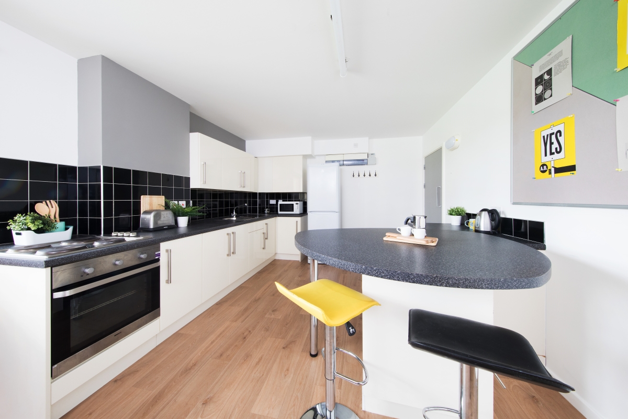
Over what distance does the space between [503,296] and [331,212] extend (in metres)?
2.92

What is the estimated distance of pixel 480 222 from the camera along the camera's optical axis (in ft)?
6.17

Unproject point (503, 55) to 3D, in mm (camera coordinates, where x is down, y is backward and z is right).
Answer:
(-1310, -1853, 1618)

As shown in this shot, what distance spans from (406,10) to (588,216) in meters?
1.63

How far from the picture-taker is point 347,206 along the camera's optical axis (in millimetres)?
4656

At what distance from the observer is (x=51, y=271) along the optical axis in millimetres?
1100

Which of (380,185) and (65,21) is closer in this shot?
(65,21)

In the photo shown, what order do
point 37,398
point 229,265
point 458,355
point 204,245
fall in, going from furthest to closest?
point 229,265 > point 204,245 > point 37,398 > point 458,355

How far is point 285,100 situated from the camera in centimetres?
268

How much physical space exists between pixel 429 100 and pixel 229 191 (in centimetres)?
332

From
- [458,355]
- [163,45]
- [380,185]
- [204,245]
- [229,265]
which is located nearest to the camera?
[458,355]

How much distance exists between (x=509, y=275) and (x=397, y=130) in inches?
147

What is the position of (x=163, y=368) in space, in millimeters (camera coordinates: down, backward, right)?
(1114, -1519, -1052)

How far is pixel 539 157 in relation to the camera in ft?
4.83

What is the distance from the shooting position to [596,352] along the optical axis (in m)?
1.15

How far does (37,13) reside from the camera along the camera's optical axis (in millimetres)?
1403

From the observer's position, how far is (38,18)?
1.44 metres

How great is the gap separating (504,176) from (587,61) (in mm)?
857

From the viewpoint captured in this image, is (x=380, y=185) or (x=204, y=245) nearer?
(x=204, y=245)

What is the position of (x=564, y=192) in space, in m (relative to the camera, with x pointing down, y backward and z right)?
(-0.10, -1.32, 1.52)

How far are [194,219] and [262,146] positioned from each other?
6.78 feet

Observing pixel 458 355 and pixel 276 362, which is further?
pixel 276 362

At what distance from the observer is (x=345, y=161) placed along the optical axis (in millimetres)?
4516
